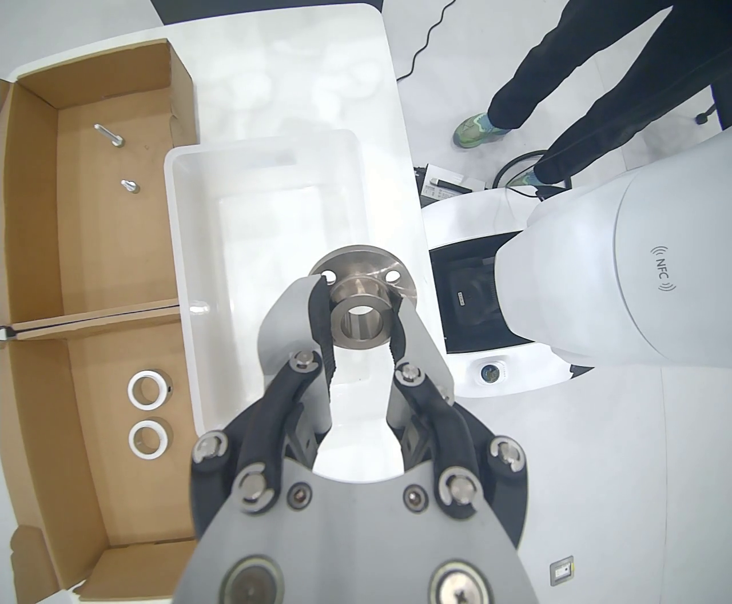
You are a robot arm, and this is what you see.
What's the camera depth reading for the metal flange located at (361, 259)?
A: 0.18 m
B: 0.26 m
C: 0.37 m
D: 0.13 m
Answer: D
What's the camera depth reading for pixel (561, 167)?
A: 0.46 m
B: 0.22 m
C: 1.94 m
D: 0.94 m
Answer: D
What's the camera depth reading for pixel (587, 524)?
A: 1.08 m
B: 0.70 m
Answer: A
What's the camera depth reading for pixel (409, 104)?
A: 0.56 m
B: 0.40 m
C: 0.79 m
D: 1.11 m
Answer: D
